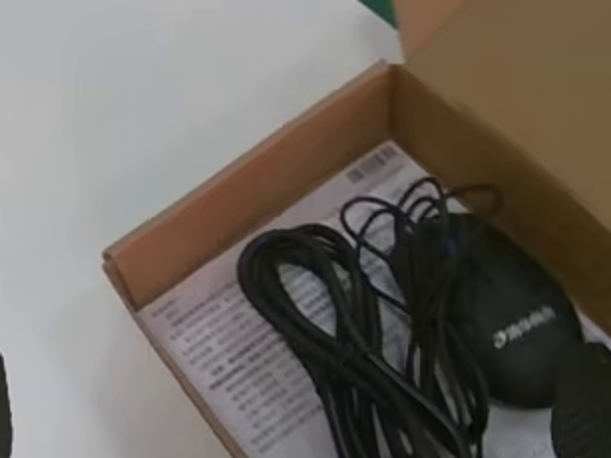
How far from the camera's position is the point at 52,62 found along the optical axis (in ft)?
1.80

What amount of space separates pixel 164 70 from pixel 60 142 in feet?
0.25

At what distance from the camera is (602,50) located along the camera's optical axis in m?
0.43

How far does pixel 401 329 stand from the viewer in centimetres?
43.0

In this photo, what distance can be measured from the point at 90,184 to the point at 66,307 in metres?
0.08

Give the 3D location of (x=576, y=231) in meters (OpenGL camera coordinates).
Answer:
(0.122, -0.002, -0.409)

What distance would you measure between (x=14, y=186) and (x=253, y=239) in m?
0.16

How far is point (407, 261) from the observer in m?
0.43

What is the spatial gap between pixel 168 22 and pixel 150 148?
3.76 inches

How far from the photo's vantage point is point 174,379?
430mm

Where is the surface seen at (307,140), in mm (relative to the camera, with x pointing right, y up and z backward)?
(0, 44, -453)

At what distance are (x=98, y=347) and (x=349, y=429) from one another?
14.3cm

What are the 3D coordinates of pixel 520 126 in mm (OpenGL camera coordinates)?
(100, 47, -425)

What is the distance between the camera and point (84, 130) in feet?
1.70

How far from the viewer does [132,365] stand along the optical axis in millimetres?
437

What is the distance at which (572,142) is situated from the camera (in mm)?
416

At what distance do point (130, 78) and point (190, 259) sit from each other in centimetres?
14.3

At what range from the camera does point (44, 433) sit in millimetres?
423
